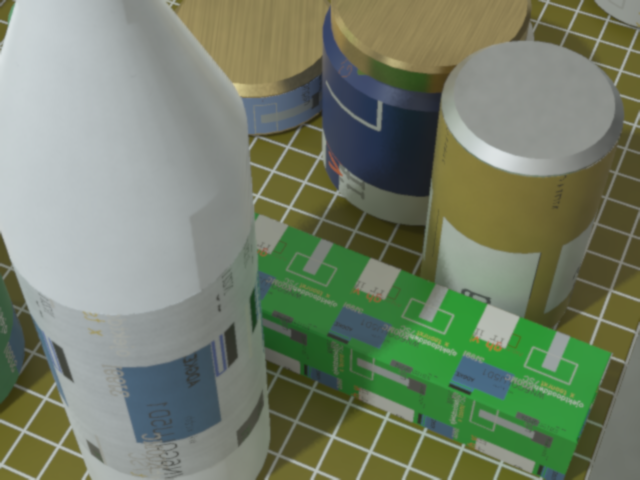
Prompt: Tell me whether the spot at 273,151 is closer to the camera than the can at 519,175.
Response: No

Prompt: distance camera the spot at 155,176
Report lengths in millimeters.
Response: Roughly 307 mm

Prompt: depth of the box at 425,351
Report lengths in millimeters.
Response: Roughly 463 mm

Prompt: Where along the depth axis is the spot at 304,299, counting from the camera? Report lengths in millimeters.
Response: Roughly 477 mm

